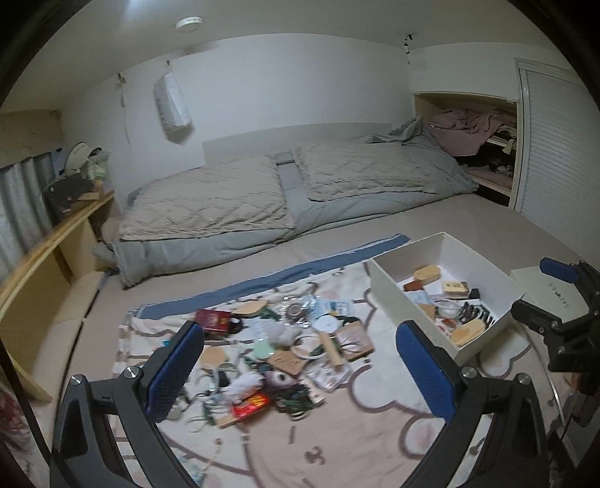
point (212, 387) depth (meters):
0.39
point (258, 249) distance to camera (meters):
0.83
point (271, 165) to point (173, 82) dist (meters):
0.65
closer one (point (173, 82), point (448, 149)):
point (173, 82)
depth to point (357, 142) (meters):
1.09
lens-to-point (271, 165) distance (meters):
0.99
